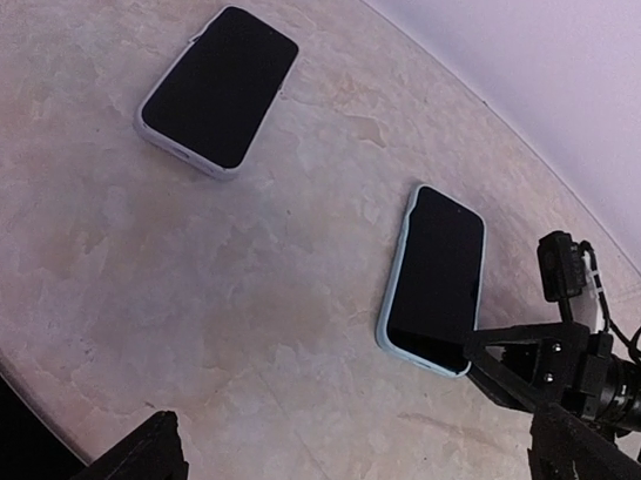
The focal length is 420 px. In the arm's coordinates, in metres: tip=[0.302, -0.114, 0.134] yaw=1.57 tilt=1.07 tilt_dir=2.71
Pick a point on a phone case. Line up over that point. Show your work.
Phone case: pixel (382, 338)
Where the gripper would land: (203, 425)
Offset right in the picture ≈ 0.113 m
Offset up in the picture ≈ 0.059 m
Picture right, in the arm's axes = (cos(yaw), sin(yaw)) = (cos(1.57), sin(1.57)) = (0.001, 1.000)
Picture up, in the arm's axes = (-sin(yaw), cos(yaw)) = (-1.000, 0.001)
Move = offset right * picture right + offset up * picture up = 0.113 * (0.001, 1.000) + 0.059 * (-1.000, 0.001) = (-0.059, 0.113) m
Target = tip + move = (0.302, -0.114) + (-0.059, 0.113) = (0.243, -0.001) m
Distance to move = sqrt((-0.059)^2 + 0.113^2) = 0.127 m
Lined up to begin with (within 0.02 m)? 0.127 >= 0.02, so no
